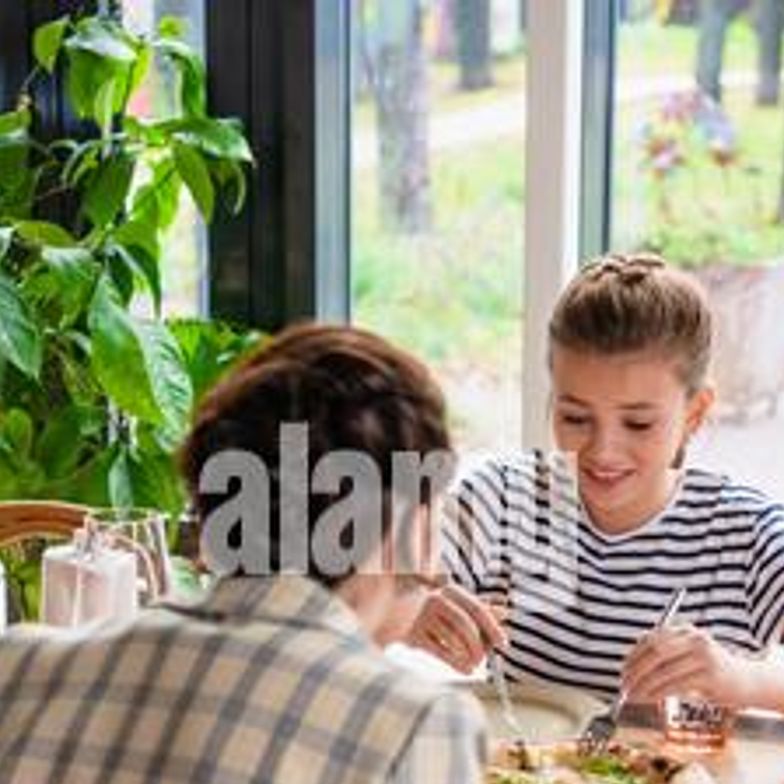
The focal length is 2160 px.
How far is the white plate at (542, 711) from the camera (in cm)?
214.3
